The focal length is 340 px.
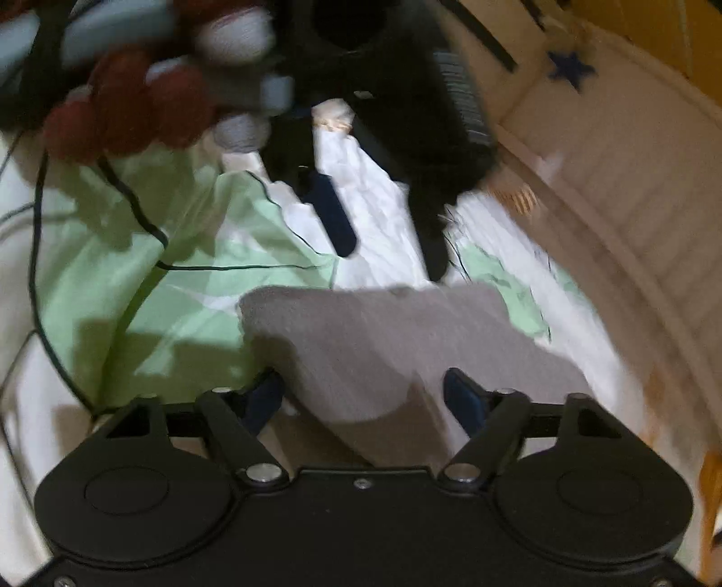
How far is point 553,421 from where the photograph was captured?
79 millimetres

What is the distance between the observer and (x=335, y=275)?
0.287 metres

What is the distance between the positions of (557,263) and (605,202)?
1.455ft

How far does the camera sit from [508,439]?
67mm

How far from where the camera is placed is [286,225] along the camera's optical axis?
29.0 centimetres

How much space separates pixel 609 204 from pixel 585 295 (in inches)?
18.46

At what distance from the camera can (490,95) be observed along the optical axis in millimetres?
1212

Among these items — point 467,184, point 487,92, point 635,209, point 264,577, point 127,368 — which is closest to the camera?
point 264,577

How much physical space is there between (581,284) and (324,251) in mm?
945

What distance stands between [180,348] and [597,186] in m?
1.419

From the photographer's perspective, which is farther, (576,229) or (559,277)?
(576,229)

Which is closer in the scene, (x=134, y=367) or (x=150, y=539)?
(x=150, y=539)

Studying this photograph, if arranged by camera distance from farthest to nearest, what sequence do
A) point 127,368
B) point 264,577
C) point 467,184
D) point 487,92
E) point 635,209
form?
point 487,92
point 635,209
point 127,368
point 467,184
point 264,577

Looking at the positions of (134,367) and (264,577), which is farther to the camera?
(134,367)

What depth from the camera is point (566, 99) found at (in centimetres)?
108.3

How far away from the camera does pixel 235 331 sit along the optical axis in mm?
195

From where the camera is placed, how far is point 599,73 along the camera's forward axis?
0.939 m

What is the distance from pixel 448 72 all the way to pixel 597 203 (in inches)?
52.70

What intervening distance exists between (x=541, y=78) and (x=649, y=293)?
1.053m

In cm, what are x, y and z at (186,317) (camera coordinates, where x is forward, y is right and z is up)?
(18.0, -10.7, -1.2)

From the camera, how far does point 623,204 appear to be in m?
0.965

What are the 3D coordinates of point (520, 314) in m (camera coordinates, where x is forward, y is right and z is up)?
(0.477, 0.239, -0.026)

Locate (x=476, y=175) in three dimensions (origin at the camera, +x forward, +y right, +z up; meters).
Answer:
(0.102, 0.037, 0.040)
